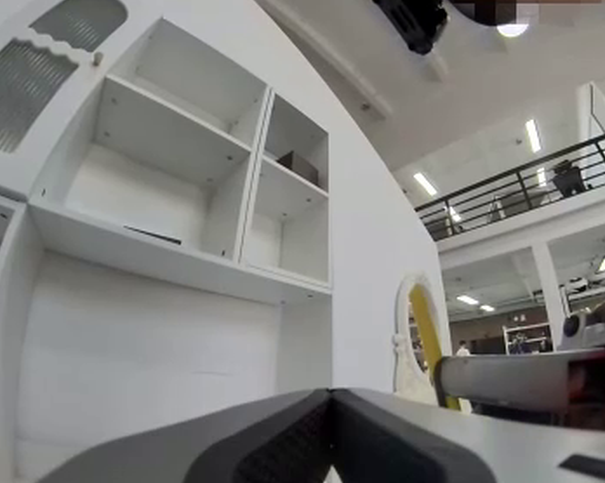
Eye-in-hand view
**Question:** How far into the scene is point (240, 99), counting from the camera (millimetres)? Answer in JSON.
**Answer:** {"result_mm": 814}

**Question:** Would you say point (94, 132) is behind point (365, 56), depth-wise, from the camera's view? Answer in JSON.
**Answer:** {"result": false}

**Question:** Which of these is closer to the viewer: point (485, 63) or point (174, 244)? Answer in JSON.
**Answer:** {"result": "point (174, 244)"}

**Question:** What is the depth value of point (216, 148) (millimetres)? Answer in JSON.
**Answer:** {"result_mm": 633}

